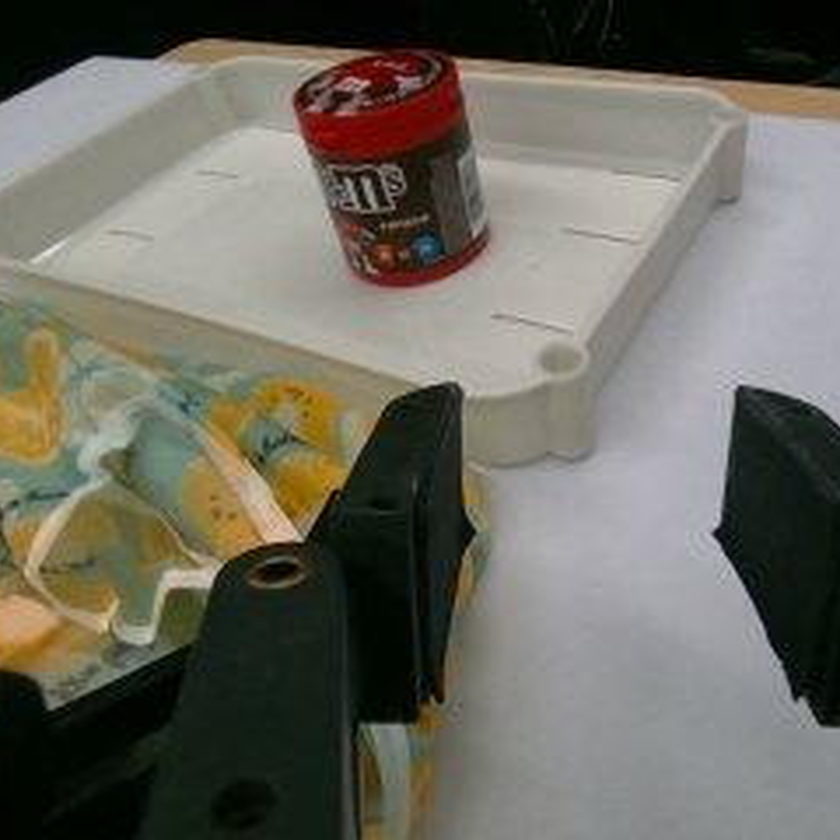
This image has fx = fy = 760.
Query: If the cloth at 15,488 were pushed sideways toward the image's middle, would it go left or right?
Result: right
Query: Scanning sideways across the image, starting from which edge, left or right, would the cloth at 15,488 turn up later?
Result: right
